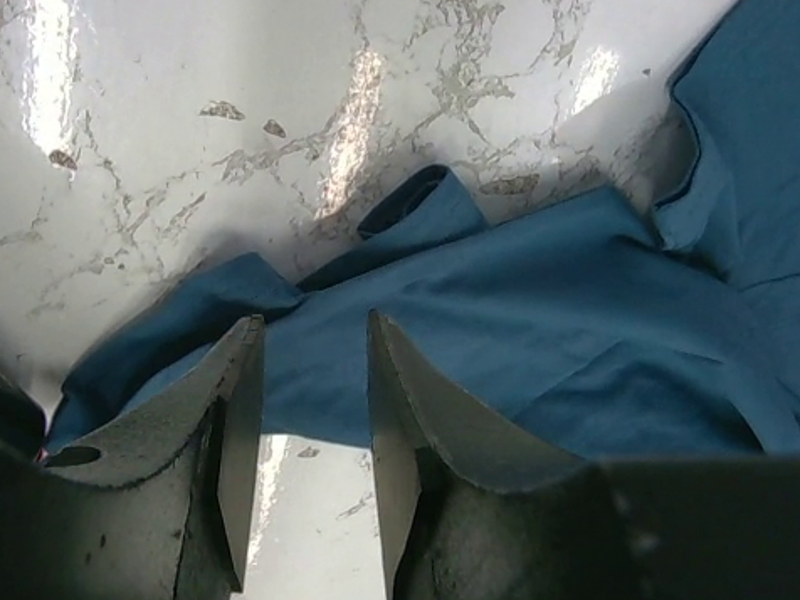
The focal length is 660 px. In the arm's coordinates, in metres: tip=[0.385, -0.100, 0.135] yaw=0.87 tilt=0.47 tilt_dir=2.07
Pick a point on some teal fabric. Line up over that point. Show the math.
Teal fabric: pixel (686, 335)
Spot straight below the gripper: (258, 163)
Offset right in the picture: about 0.173 m
Offset up in the picture: about -0.071 m
Picture right, in the arm's axes = (cos(yaw), sin(yaw)) = (cos(0.87), sin(0.87)) = (0.645, 0.764)
Picture up, in the arm's axes = (-sin(yaw), cos(yaw)) = (-0.764, 0.645)
Move = offset right * picture right + offset up * picture up = 0.173 * (0.645, 0.764) + (-0.071) * (-0.764, 0.645) = (0.166, 0.086) m
Target = tip + move = (0.385, -0.100) + (0.166, 0.086) = (0.551, -0.014) m
Distance to move = sqrt(0.166^2 + 0.086^2) = 0.187 m
Lined up to begin with (within 0.02 m)? 0.187 >= 0.02, so no
